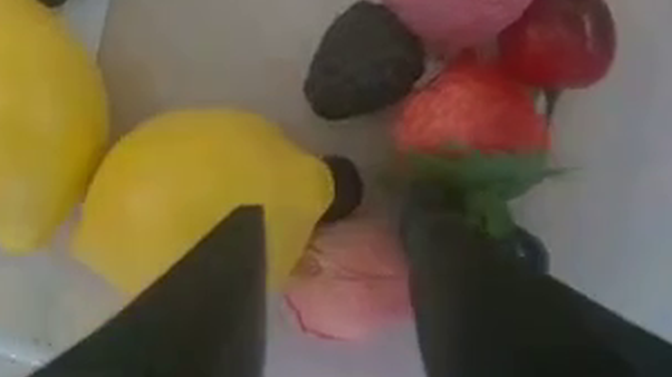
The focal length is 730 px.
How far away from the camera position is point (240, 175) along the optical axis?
0.412ft

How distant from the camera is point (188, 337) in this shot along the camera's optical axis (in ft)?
0.217

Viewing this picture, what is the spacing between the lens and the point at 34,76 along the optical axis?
140 mm

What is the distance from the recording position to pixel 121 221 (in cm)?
13.0

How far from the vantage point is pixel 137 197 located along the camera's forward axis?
0.419ft

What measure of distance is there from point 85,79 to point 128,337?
0.319 ft

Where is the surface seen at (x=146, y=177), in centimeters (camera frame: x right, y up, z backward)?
(-3.4, 0.2, -12.7)

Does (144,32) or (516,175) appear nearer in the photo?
(516,175)

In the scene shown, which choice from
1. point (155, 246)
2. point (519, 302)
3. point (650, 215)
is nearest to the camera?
point (519, 302)

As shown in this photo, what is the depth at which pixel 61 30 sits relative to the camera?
14.9 cm

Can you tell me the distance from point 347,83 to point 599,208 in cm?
6.7

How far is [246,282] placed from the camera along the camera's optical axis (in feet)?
0.273

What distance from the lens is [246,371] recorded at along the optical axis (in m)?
0.089

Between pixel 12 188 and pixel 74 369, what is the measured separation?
9.3 cm

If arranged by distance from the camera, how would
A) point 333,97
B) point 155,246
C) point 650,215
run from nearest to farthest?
point 155,246, point 333,97, point 650,215

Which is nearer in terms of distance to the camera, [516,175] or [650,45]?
[516,175]

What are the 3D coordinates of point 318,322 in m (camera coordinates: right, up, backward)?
(-0.004, -0.026, -0.143)

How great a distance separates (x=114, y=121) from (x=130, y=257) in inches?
2.06

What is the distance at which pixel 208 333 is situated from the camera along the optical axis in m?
0.068

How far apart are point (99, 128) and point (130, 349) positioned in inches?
3.78

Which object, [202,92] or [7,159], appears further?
[202,92]

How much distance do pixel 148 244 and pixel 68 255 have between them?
0.058 m

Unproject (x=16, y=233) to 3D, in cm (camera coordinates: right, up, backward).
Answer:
(-6.6, -0.9, -14.5)
